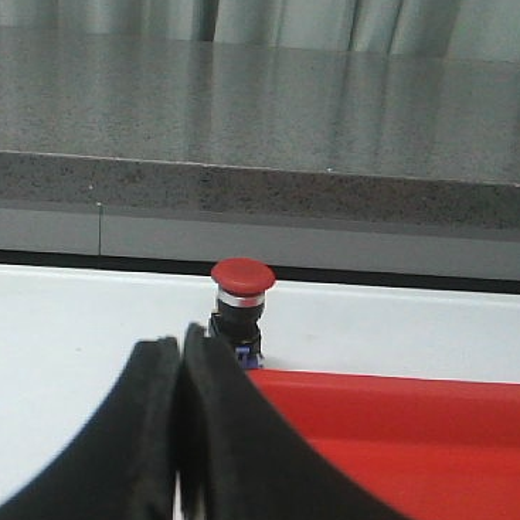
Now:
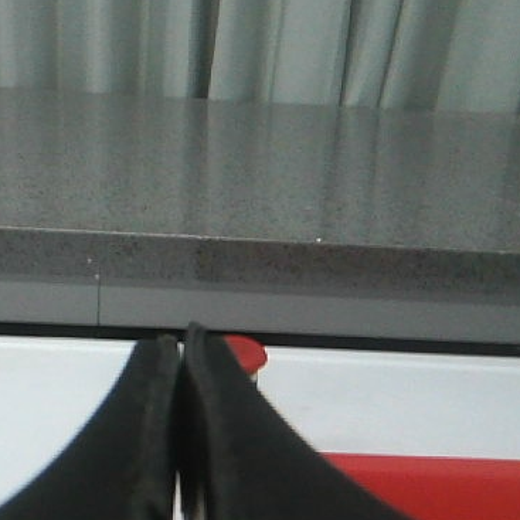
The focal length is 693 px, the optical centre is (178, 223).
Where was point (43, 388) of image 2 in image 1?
[42, 314]
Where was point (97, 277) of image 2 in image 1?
[98, 204]
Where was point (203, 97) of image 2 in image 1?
[208, 40]
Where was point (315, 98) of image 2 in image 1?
[323, 44]
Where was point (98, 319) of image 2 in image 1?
[99, 248]
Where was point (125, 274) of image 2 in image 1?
[127, 201]
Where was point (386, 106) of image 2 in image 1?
[396, 53]
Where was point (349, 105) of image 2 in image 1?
[358, 51]
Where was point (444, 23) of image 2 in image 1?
out of view
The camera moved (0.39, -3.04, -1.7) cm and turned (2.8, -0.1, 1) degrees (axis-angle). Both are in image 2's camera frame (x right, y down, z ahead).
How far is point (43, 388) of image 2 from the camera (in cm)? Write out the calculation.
Match in image 1: (42, 314)
Lens distortion: small
Corrected for the turn = (42, 314) rotated by (-2.8, 0.1, -1) degrees = (44, 351)
Disparity in y = 351 − 388 = -37 px
Pixels from centre = 351 − 223 = 128 px
Depth = (focal length × move down − pixels from centre × move ahead) / disparity = (693 × (-3.04) − 128 × (-1.7)) / (-37) = (-2106.72 − (-217.6)) / (-37) = -1889.12 / (-37) = 51.1 cm
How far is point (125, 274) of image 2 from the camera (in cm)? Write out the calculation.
Match in image 1: (127, 201)
Lens distortion: small
Corrected for the turn = (127, 201) rotated by (-2.8, 0.1, -1) degrees = (128, 236)
Disparity in y = 236 − 274 = -38 px
Pixels from centre = 236 − 223 = 13 px
Depth = (focal length × move down − pixels from centre × move ahead) / disparity = (693 × (-3.04) − 13 × (-1.7)) / (-38) = (-2106.72 − (-22.1)) / (-38) = -2084.62 / (-38) = 54.9 cm
